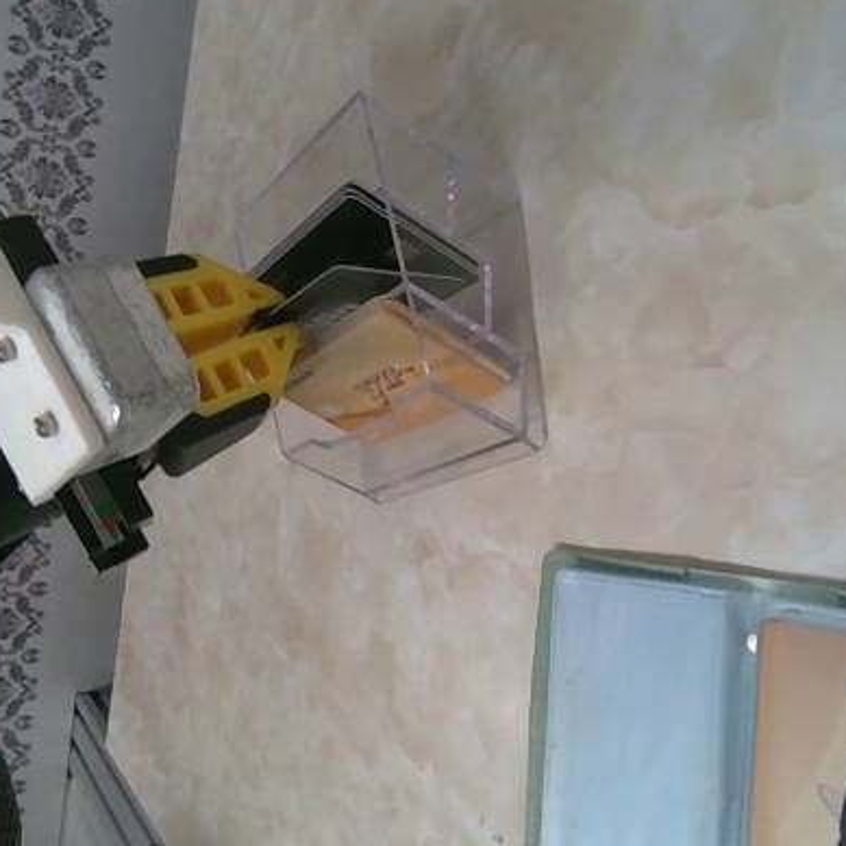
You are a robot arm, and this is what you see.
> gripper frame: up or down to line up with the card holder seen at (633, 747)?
Down.
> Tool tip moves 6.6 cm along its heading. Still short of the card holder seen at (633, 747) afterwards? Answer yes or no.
Yes.
